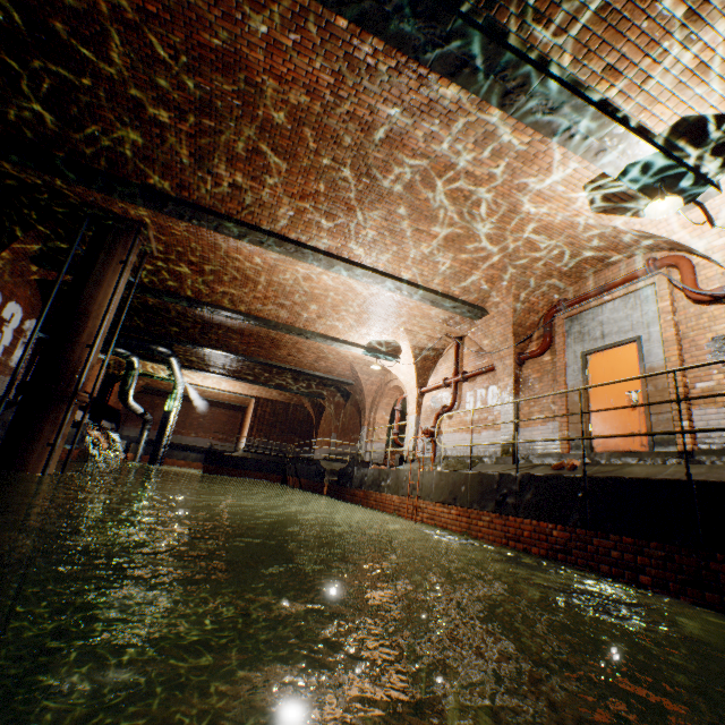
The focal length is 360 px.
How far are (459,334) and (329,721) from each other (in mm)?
10456

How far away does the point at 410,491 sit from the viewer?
9102 mm

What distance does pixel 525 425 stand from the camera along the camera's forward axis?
921 centimetres

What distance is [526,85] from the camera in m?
4.39

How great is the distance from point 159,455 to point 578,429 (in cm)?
2378

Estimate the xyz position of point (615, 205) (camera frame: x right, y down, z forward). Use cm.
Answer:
(434, -269, 622)

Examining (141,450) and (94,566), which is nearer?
(94,566)

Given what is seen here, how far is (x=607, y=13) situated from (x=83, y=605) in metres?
17.5

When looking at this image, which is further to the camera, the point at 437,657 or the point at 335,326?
the point at 335,326

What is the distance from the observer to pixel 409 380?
572 inches

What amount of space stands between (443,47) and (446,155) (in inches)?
72.6

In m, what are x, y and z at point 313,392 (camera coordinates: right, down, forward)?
(-3.11, 1.89, 22.88)

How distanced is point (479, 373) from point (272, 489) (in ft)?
56.1

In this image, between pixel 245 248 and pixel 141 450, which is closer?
pixel 245 248

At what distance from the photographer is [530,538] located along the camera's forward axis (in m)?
5.68

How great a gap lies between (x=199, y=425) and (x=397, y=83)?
3399 cm

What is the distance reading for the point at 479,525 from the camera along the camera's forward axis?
6.75 metres

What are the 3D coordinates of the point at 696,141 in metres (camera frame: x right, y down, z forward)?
(4.55, -3.02, 4.95)

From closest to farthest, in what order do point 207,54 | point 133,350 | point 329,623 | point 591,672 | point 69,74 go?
point 591,672 → point 207,54 → point 69,74 → point 329,623 → point 133,350

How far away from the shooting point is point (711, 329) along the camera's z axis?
6051 millimetres

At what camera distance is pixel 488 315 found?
391 inches

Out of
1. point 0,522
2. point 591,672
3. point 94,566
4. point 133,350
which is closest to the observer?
point 591,672

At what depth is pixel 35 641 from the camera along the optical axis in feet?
28.2
